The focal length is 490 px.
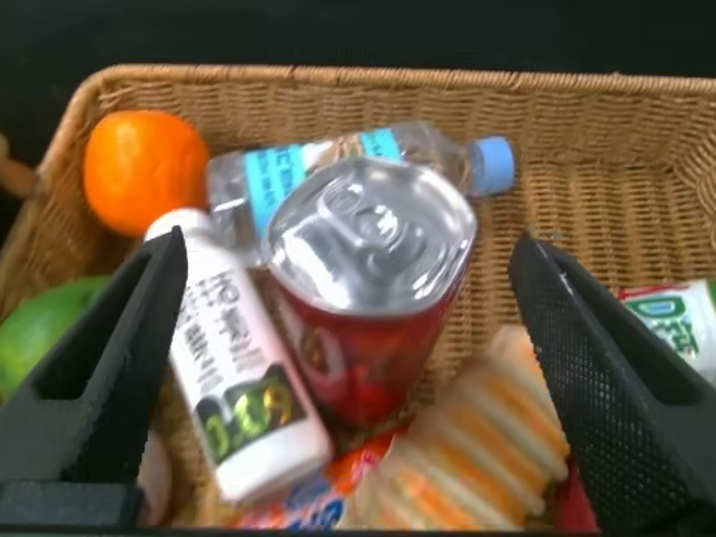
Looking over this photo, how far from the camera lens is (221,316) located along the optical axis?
219 millimetres

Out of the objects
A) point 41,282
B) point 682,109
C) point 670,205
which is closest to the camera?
point 41,282

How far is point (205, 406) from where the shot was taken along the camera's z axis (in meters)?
0.204

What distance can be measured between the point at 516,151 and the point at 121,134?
0.250 meters

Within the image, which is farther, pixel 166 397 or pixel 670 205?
pixel 670 205

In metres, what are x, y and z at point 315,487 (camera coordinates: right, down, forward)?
(-0.019, 0.097, 0.213)

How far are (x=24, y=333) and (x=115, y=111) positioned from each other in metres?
0.166

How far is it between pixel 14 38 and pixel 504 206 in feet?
1.433

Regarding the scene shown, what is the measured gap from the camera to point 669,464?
0.075 metres

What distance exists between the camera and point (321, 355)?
0.536 feet

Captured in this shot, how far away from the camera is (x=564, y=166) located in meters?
0.344

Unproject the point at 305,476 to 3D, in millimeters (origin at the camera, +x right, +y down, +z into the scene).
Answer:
(-24, 91, 210)

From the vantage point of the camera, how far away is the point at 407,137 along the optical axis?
28.3cm

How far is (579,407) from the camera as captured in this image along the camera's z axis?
0.327 ft

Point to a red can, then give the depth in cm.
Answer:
(367, 291), 13.2 cm

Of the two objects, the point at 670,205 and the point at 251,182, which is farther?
the point at 670,205

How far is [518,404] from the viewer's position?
194 millimetres

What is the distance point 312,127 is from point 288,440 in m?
0.210
